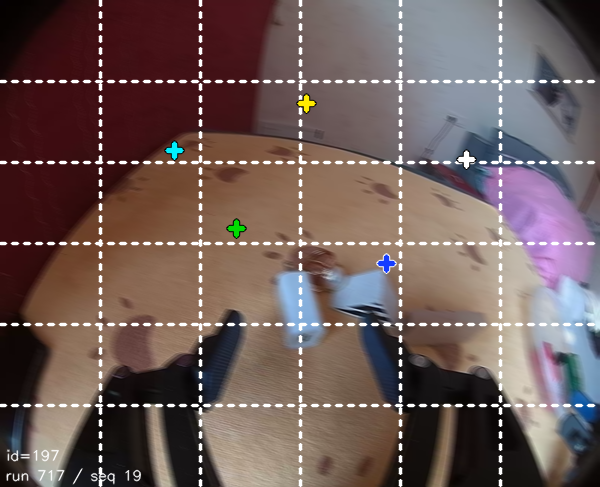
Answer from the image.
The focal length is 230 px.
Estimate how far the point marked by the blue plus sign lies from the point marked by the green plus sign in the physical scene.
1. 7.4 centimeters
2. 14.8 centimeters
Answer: 2
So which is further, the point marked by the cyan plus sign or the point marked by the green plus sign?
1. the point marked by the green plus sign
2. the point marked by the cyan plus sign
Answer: 2
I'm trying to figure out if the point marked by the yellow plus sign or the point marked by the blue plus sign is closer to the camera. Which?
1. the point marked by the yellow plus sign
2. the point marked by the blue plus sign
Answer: 2
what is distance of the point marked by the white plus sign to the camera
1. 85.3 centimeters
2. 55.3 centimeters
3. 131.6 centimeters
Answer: 3
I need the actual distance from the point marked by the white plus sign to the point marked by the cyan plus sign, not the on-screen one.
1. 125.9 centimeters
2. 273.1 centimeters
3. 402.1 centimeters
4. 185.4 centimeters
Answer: 4
